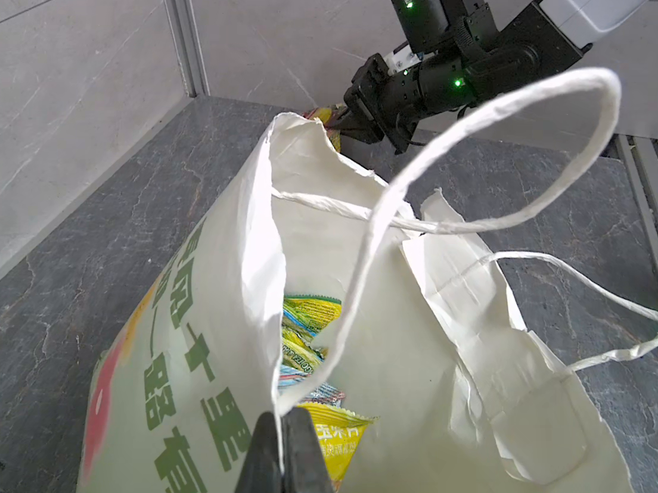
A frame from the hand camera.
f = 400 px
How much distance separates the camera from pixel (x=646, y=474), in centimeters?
The camera is 35.0 cm from pixel (x=646, y=474).

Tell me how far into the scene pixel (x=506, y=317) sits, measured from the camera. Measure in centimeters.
24.8 cm or so.

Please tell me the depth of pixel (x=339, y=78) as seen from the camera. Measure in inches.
I'd say 27.7 in.

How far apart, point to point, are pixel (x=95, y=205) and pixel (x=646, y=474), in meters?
About 0.640 m, straight-line.

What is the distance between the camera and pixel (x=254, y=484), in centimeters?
Looks like 7.3 cm.

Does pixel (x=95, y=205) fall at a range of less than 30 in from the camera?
Yes

